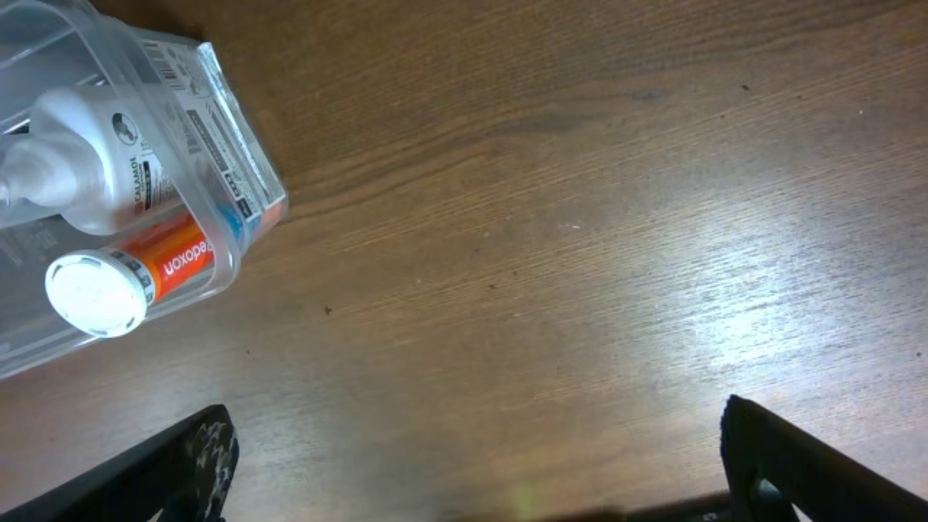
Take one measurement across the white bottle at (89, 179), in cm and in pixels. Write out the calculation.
Real span ≈ 6.1 cm
Endpoints: (89, 87), (89, 232)
Apparent span = 232 - 87 = 145 px
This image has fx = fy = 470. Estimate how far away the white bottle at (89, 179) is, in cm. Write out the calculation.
Depth = focal length * real span / apparent span = 470 * 6.1 / 145 = 19.8 cm
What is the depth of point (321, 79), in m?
0.271
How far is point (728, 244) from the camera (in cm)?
29.4
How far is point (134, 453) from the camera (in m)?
0.070
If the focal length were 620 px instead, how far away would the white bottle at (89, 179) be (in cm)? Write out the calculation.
Depth = focal length * real span / apparent span = 620 * 6.1 / 145 = 26.1 cm
